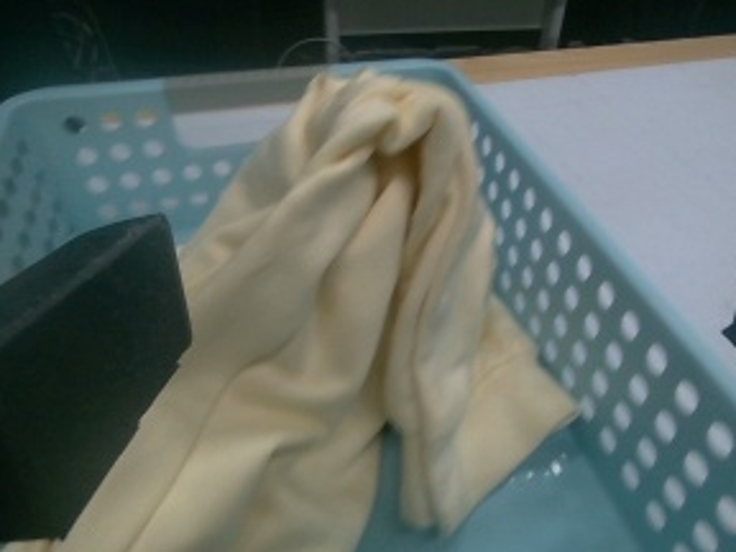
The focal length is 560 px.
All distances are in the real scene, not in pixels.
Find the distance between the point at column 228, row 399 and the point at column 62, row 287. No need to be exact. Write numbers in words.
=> twelve centimetres
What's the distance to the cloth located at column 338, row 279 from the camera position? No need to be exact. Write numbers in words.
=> seventeen centimetres
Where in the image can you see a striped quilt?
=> not in view
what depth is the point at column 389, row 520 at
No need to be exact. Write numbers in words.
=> twenty centimetres
